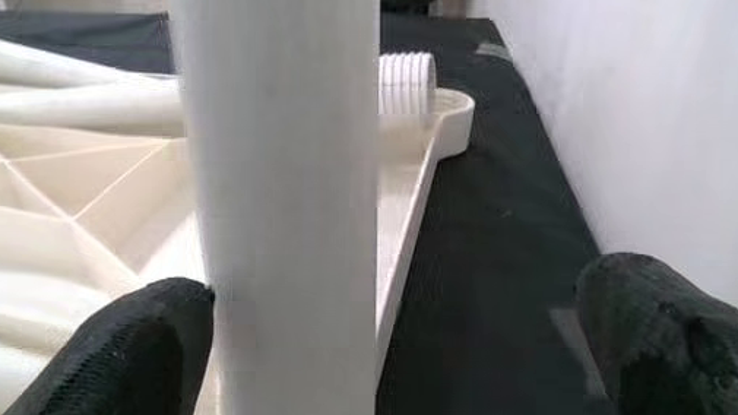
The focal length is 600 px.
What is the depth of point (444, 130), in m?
0.438
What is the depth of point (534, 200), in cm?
42.0
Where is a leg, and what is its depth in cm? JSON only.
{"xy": [284, 173], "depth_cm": 9.0}
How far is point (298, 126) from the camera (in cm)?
8.8
